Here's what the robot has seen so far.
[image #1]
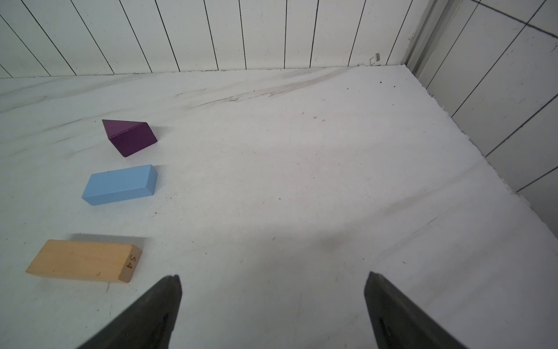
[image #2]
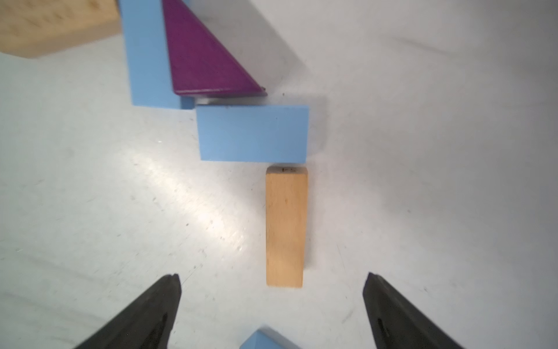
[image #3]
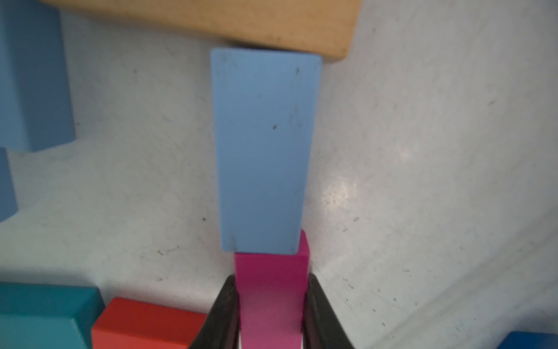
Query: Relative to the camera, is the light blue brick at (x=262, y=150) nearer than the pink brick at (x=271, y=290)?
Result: Yes.
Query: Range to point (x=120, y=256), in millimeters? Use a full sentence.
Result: The distance from the camera to point (x=120, y=256) is 91 mm.
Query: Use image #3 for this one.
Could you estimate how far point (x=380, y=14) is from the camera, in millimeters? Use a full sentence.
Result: From the look of it, point (x=380, y=14) is 59 mm from the camera.
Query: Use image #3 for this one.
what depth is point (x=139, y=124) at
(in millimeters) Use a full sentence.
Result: Point (x=139, y=124) lies at roughly 70 mm from the camera.
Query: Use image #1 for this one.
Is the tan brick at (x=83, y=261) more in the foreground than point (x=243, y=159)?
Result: Yes.
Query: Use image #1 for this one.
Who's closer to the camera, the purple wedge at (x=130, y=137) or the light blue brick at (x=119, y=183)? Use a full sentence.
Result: Of the two, the purple wedge at (x=130, y=137) and the light blue brick at (x=119, y=183), the one nearest the camera is the light blue brick.
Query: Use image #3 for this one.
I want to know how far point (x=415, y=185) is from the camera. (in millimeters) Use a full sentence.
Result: The camera depth at point (x=415, y=185) is 79 mm.
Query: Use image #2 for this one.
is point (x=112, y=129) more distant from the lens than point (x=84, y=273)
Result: No.
